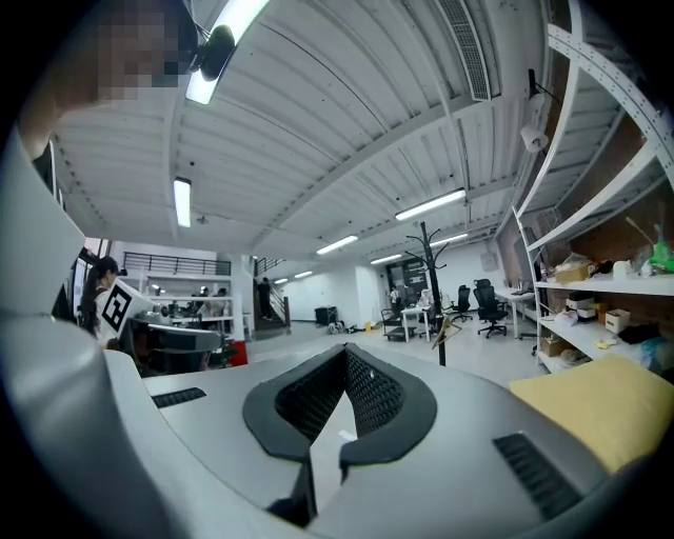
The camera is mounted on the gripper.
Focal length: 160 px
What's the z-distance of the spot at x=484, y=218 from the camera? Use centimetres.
Around 366.2 centimetres.
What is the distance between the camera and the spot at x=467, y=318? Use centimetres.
Close to 430.7 centimetres.
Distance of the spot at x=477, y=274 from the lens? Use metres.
Maybe 4.608 metres.
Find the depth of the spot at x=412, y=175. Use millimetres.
2155 millimetres or so.
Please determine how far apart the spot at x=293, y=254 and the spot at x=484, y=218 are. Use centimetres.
The distance is about 605.7 centimetres.
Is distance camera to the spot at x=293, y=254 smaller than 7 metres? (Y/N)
Y
